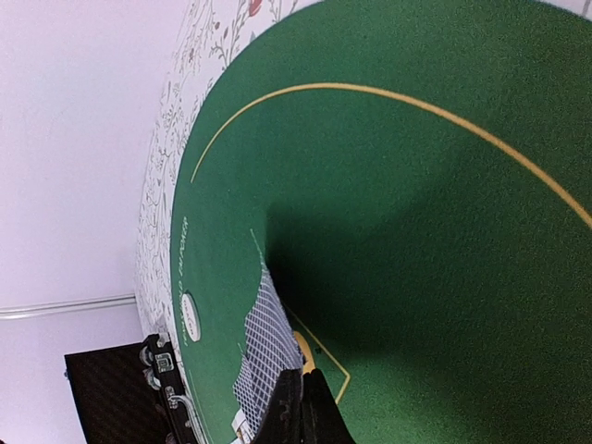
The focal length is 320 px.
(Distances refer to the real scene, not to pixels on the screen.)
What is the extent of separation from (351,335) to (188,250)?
0.659 ft

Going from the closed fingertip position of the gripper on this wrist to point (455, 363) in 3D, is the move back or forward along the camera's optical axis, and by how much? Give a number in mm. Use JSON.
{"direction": "back", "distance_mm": 22}

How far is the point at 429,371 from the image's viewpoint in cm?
7.9

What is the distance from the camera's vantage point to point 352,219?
0.10m

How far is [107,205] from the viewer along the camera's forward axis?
51.8 cm

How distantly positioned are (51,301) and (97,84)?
0.85m

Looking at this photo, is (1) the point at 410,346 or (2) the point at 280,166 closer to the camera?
(1) the point at 410,346

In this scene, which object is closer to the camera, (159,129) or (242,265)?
(242,265)

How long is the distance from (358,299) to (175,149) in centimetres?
26.5

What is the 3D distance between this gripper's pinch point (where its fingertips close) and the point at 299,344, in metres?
0.04

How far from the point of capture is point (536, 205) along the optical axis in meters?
0.05

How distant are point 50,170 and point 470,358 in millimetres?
542

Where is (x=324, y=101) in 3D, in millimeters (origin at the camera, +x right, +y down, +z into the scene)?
(10, -43, 109)

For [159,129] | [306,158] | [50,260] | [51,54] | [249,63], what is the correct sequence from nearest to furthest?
1. [306,158]
2. [249,63]
3. [51,54]
4. [159,129]
5. [50,260]

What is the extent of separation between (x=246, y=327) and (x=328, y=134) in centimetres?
11.5

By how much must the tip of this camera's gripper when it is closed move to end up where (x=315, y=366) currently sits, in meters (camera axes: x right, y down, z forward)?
(0.006, 0.010, 0.031)

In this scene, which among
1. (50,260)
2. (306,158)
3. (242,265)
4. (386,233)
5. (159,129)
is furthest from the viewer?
(50,260)

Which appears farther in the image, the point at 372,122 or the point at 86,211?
the point at 86,211

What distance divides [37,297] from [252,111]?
1.02 meters

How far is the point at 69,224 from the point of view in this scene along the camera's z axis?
1.691 feet

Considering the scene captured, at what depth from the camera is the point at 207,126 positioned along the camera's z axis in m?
0.21

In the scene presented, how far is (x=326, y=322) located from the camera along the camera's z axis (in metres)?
0.12

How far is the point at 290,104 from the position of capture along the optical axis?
0.13 m

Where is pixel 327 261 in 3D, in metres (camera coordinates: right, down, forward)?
(0.011, 0.015, 0.114)

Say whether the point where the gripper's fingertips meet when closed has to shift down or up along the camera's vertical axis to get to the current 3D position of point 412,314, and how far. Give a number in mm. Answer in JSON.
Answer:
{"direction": "up", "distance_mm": 25}

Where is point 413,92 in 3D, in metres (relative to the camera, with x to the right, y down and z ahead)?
(0.032, -0.035, 0.078)

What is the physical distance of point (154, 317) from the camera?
0.56 metres
